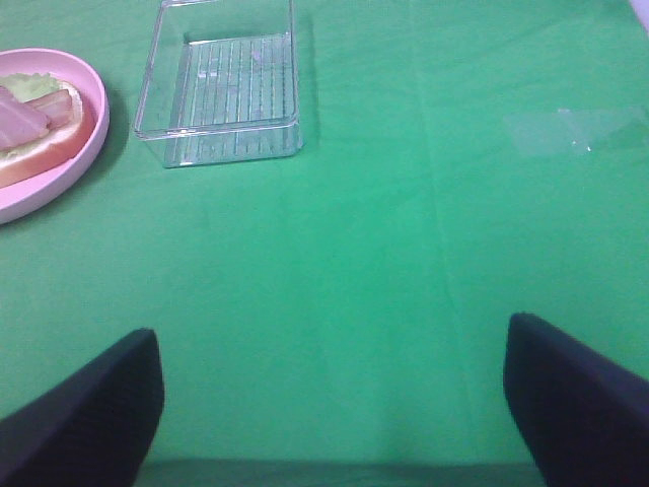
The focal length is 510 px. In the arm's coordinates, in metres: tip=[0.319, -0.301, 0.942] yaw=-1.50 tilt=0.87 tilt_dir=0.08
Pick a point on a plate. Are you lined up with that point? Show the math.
Plate: at (23, 197)
Where the gripper would land if lowered straight down: (323, 447)
Gap right in the image ≈ -0.230 m
Gap up in the image ≈ 0.182 m
Image right, in the arm's axes = (cos(yaw), sin(yaw)) = (cos(-1.50), sin(-1.50)) = (0.071, -0.997)
Image up, in the arm's axes = (-sin(yaw), cos(yaw)) = (0.997, 0.071)
Move = gap right × image right + gap up × image up = -0.230 × (0.071, -0.997) + 0.182 × (0.997, 0.071) = (0.165, 0.242) m
Target = tip + move = (0.319, -0.301) + (0.165, 0.242) = (0.484, -0.059) m
Distance to move = √(0.165² + 0.242²) = 0.293 m
Lined up (within 0.02 m)? 0.293 ≥ 0.02, so no
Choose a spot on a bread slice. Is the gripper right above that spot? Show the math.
Bread slice: at (34, 157)
Where the gripper would land if lowered straight down: (323, 447)
Gap right in the image ≈ -0.242 m
Gap up in the image ≈ 0.231 m
Image right, in the arm's axes = (cos(yaw), sin(yaw)) = (cos(-1.50), sin(-1.50)) = (0.071, -0.997)
Image up, in the arm's axes = (-sin(yaw), cos(yaw)) = (0.997, 0.071)
Move = gap right × image right + gap up × image up = -0.242 × (0.071, -0.997) + 0.231 × (0.997, 0.071) = (0.213, 0.258) m
Target = tip + move = (0.319, -0.301) + (0.213, 0.258) = (0.532, -0.043) m
Distance to move = √(0.213² + 0.258²) = 0.335 m
Lined up (within 0.02 m)? 0.335 ≥ 0.02, so no
